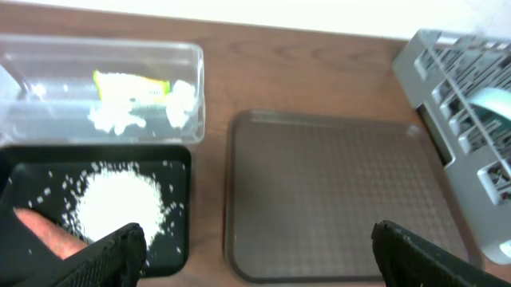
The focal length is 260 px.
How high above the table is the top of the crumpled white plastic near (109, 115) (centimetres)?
7.3
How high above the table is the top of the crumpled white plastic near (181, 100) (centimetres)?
8.6
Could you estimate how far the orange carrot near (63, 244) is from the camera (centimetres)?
32.3
